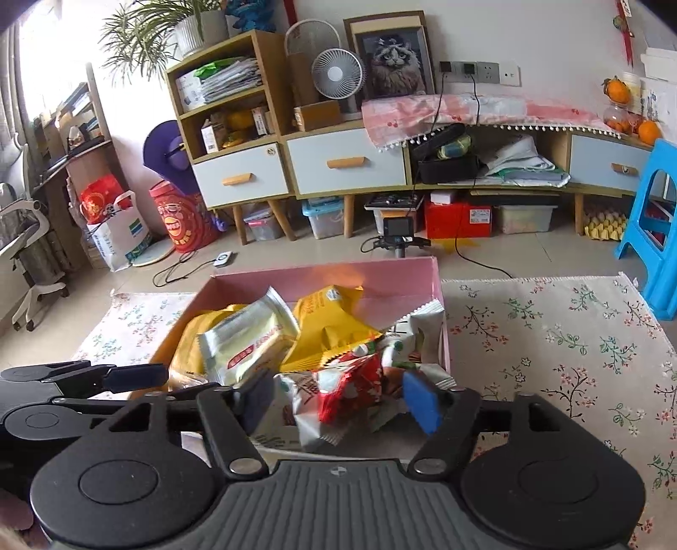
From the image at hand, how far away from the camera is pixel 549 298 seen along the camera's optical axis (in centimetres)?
27.5

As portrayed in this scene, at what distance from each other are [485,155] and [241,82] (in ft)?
2.65

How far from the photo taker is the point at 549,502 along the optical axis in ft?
0.12

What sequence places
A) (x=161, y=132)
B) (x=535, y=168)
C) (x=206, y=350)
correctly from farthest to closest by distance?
(x=161, y=132)
(x=535, y=168)
(x=206, y=350)

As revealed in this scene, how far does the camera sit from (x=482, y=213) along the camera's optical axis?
92.1 centimetres

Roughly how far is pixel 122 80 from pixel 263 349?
1578 millimetres

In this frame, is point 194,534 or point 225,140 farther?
point 225,140

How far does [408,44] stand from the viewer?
80.8cm

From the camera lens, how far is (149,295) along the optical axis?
43.2 cm

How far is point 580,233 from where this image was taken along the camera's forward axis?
2.899 feet

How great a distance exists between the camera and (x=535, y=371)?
0.22m

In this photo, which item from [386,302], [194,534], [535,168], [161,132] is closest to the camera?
[194,534]

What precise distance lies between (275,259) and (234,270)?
159 millimetres

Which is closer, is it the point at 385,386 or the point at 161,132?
the point at 385,386

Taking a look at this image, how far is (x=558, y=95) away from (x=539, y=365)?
3.922ft

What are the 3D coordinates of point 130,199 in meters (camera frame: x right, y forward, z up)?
(-1.069, 1.286, 0.507)

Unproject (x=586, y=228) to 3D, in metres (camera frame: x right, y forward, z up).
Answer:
(0.894, 0.860, 0.258)

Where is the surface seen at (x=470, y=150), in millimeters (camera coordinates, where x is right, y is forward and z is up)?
(390, 808, 444)

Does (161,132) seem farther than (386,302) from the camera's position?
Yes

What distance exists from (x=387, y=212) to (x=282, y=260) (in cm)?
39.7

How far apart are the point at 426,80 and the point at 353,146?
41.2 centimetres

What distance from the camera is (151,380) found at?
0.614 feet

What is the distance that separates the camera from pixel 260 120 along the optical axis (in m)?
1.00
